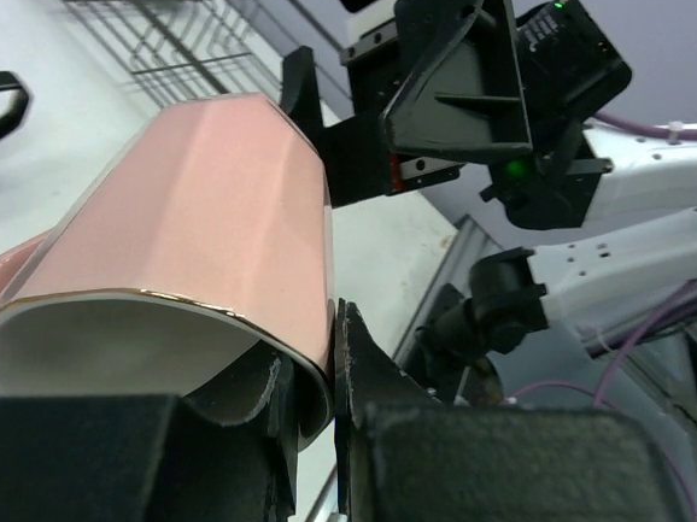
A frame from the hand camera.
Quick one: point (290, 352) nearer the lens than point (450, 258)? Reply YES or NO. YES
how far away is point (42, 41) from point (200, 68)
(Unit: metres) Number only. 0.187
What's the length of the vector from point (193, 83) to point (290, 352)? (Unit: metres) Number only. 0.556
